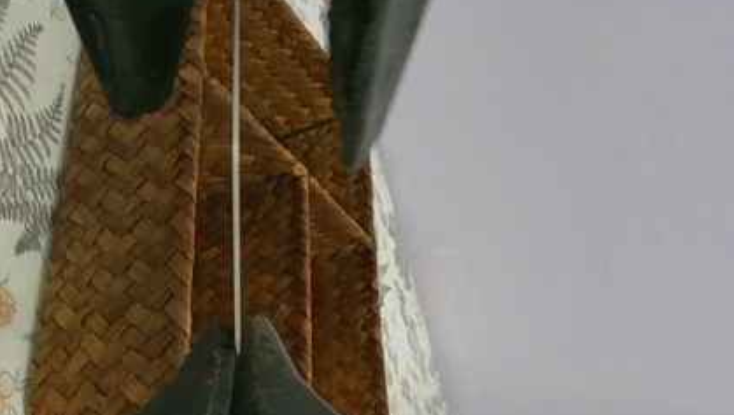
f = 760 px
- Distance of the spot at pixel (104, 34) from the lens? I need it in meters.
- 0.112 meters.
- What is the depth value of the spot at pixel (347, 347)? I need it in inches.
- 17.6 inches.
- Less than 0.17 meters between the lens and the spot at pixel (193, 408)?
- Yep.
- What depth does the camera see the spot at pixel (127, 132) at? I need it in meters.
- 0.321 meters.
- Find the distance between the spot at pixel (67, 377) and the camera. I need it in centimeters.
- 27.4 centimeters.
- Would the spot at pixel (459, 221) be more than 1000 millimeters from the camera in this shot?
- Nope.
